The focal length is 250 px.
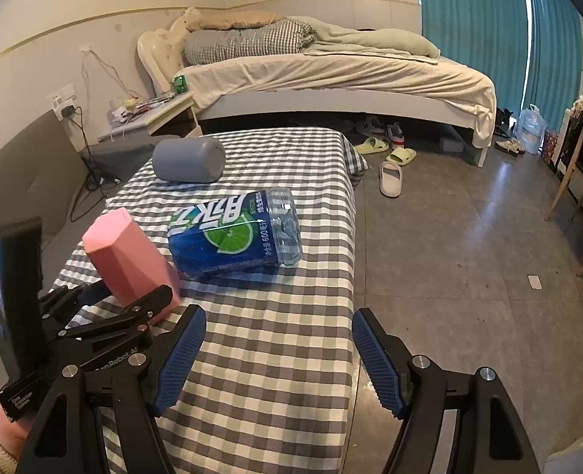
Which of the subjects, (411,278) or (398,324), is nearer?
(398,324)

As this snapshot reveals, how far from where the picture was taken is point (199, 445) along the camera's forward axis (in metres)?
0.126

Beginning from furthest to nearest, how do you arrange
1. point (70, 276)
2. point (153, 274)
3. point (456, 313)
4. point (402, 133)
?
point (402, 133) → point (456, 313) → point (70, 276) → point (153, 274)

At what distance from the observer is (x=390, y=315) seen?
0.722m

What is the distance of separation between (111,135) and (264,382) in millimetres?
1345

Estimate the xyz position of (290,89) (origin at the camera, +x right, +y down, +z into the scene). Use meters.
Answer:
(0.005, -0.809, 1.218)

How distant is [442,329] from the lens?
65.6 cm

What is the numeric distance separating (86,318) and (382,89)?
57.90 inches

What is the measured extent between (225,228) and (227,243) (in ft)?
0.040

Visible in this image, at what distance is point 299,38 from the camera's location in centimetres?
120.1

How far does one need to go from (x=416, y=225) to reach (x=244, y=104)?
1.129 m

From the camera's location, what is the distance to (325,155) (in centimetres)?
38.9

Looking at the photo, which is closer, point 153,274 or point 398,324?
point 153,274

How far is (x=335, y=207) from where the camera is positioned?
293 millimetres

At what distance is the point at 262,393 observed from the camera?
15.7 centimetres

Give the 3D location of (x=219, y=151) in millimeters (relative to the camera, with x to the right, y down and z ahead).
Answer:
(-105, -127, 348)

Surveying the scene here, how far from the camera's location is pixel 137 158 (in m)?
0.779

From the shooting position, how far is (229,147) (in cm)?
45.0

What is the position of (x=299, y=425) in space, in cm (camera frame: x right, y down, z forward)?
(0.7, 13.0, 13.8)

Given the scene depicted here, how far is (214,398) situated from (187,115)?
1.510 metres

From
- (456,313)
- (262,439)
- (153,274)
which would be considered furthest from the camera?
(456,313)

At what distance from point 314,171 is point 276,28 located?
1.478 meters
